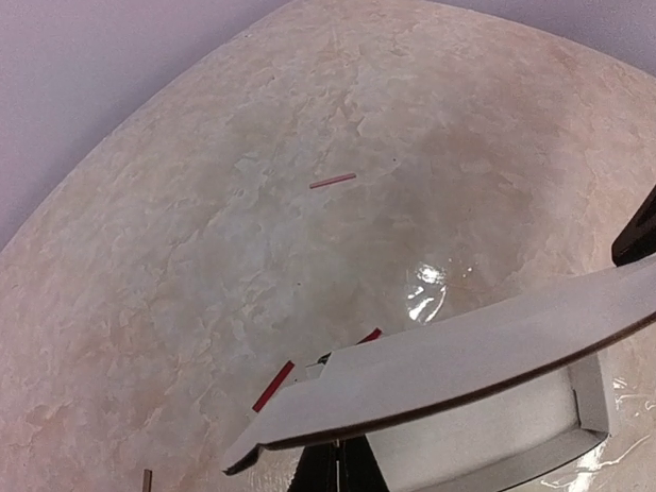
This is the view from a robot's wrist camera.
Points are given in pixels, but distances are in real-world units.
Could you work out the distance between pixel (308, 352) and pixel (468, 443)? 102 mm
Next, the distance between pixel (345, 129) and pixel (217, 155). 114 mm
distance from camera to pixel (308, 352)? 211 mm
